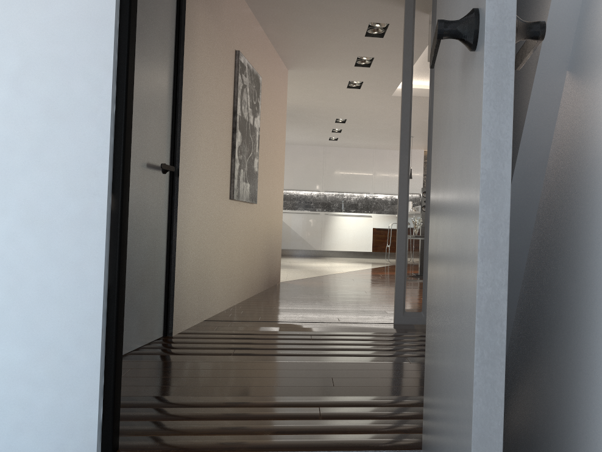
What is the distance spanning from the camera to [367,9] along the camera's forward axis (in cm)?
444

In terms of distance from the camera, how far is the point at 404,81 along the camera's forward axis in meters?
3.75

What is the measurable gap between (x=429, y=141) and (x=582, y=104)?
3036 millimetres

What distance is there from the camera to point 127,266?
2.76 metres

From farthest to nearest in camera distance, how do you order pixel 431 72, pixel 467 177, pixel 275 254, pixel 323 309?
1. pixel 275 254
2. pixel 323 309
3. pixel 431 72
4. pixel 467 177

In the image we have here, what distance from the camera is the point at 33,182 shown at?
1.55m

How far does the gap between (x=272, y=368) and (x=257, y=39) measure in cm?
334

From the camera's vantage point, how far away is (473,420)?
26.7 inches

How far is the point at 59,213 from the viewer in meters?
1.55

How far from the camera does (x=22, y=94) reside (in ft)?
5.09

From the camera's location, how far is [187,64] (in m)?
3.29

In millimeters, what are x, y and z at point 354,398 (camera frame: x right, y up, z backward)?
(212, -676, -2107)

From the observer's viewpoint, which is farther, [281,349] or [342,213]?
[342,213]

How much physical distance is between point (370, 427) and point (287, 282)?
4.65 m

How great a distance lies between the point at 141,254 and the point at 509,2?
2523 millimetres

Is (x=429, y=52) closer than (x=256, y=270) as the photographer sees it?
Yes

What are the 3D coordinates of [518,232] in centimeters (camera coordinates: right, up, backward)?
(45, -1, -108)

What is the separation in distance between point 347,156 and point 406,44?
8.46 meters

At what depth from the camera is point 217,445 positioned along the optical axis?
1657mm

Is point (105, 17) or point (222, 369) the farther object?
point (222, 369)

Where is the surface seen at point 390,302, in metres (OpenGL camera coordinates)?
(0.82, -0.70, -4.87)

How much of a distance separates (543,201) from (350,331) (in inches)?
101

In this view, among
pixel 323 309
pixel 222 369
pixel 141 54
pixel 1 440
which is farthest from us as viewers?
pixel 323 309
